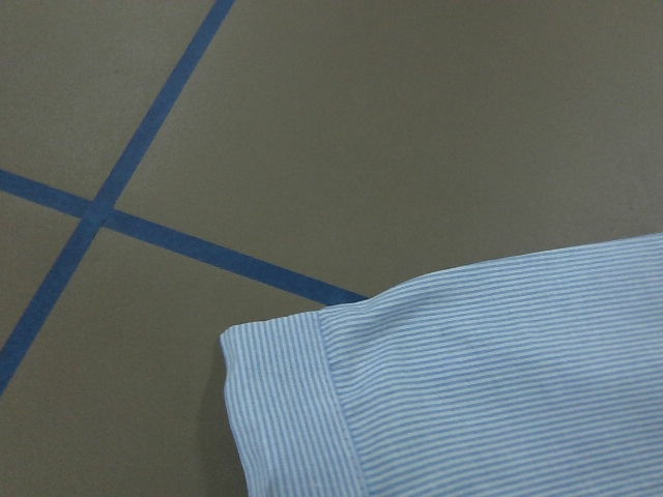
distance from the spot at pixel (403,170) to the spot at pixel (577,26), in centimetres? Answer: It's about 15.9 cm.
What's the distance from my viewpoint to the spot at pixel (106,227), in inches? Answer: The camera is 8.6 in from the spot at pixel (106,227).
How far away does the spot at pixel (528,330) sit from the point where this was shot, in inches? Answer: Maybe 8.3 in.
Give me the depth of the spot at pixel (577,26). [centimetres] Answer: Roughly 29.5 cm from the viewpoint.
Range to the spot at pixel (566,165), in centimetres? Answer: Roughly 25.2 cm from the viewpoint.
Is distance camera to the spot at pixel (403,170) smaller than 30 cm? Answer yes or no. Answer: yes
